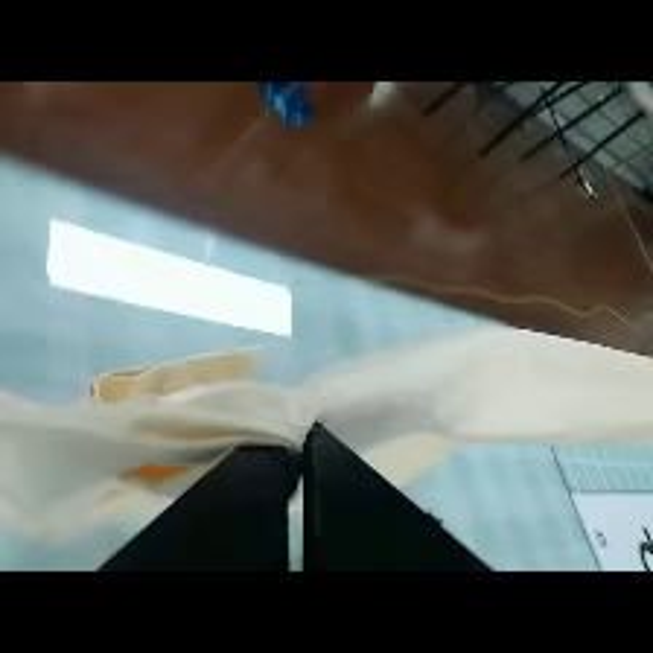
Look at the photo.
**Question:** What's the range from the camera to point (316, 345)? Tell me briefly.
**Answer:** I'd say 73.2 cm.

**Question:** Can you tell if point (505, 523) is closer to the camera than point (56, 196)?
**Answer:** no

**Question:** Distance of point (552, 555) from the lens? Tell me briefly.
**Answer:** I'd estimate 87.2 cm.

**Question:** From this vantage point, how far off is point (80, 354)? Tell me briefly.
**Answer:** Approximately 54.6 cm.

**Question:** Nearer to camera: point (199, 322), or point (45, 342)? Tell me briefly.
**Answer:** I'd say point (45, 342).

**Question:** How much is the distance from point (316, 345) to point (505, 523)? Tell me briefly.
**Answer:** roughly 33.1 cm

**Question:** What's the spatial distance between point (80, 354) and point (56, 196)? Tell me briefly.
**Answer:** They're about 14.7 cm apart.

